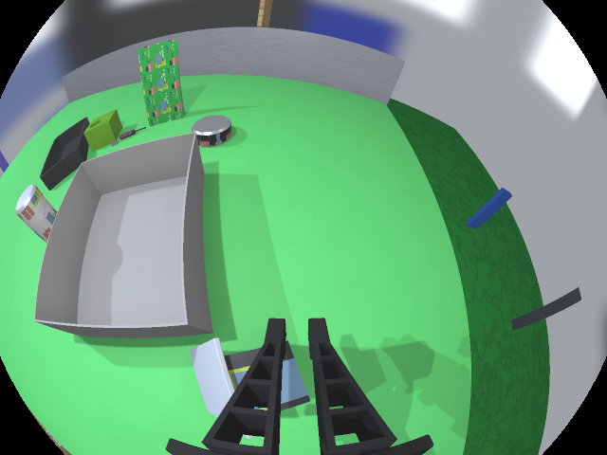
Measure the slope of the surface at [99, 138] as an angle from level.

90 deg

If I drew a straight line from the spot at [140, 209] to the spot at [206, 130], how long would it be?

193 mm

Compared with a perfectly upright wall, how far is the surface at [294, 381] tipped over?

90 deg

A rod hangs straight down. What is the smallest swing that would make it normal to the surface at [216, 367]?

61 deg

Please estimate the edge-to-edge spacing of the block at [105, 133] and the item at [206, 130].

252 mm

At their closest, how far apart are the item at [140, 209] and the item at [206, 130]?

78 mm

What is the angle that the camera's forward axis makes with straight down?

35 deg

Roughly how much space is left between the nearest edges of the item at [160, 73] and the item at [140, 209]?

233 mm

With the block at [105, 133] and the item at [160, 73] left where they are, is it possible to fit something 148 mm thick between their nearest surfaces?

no

